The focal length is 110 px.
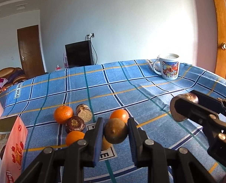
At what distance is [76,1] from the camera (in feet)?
5.147

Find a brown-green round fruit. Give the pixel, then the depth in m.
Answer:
(115,132), 0.104 m

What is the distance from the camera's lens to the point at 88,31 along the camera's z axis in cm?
167.7

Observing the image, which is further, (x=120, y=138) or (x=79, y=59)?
(x=79, y=59)

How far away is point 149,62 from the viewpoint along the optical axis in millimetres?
520

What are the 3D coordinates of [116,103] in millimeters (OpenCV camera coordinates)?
(9, 33, 300)

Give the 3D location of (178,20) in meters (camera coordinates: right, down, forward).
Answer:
(0.650, -0.722, 0.833)

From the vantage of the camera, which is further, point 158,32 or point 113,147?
point 158,32

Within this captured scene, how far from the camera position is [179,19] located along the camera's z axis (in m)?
0.822

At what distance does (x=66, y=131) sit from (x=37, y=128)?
0.324 ft

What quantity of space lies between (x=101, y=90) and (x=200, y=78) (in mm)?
383

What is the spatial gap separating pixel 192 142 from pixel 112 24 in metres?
1.566

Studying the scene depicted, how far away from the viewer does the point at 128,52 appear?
4.492ft

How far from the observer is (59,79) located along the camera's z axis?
41.5cm

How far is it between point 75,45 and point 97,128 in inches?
76.08

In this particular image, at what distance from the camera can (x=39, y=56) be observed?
3548 millimetres

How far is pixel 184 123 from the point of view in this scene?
0.636ft

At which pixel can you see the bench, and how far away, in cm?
(156, 84), 39.5 cm

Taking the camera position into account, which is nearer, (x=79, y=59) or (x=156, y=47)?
(x=156, y=47)
